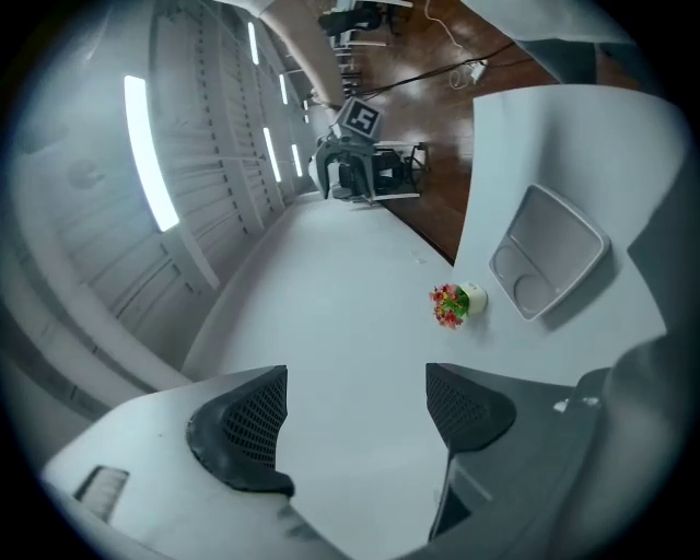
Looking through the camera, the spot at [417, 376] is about 86.7 cm away.
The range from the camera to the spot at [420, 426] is 65.1 cm.
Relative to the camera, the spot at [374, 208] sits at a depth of 369.9 cm.
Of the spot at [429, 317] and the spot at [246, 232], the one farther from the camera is the spot at [246, 232].
